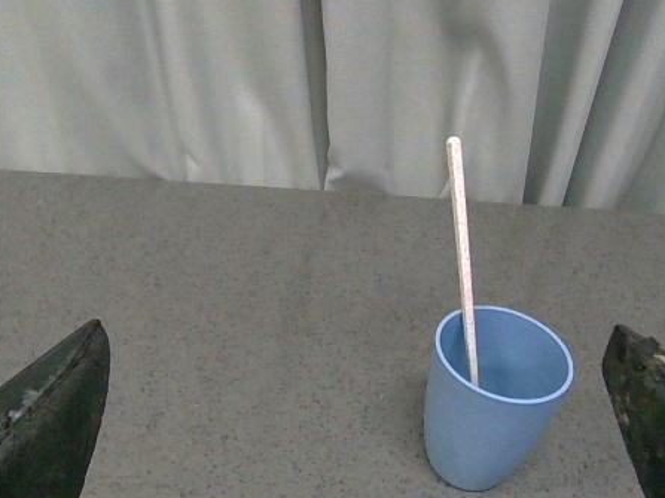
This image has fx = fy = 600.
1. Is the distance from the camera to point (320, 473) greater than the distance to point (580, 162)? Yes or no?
No
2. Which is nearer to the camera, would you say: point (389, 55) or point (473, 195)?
Point (389, 55)
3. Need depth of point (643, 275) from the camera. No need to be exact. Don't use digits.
Sixty-two centimetres
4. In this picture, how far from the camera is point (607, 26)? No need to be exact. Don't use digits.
Sixty centimetres
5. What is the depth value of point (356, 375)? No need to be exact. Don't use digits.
Forty-six centimetres
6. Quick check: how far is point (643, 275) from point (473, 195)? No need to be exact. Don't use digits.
Twenty centimetres
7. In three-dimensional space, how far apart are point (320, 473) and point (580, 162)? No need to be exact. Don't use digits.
Fifty-one centimetres
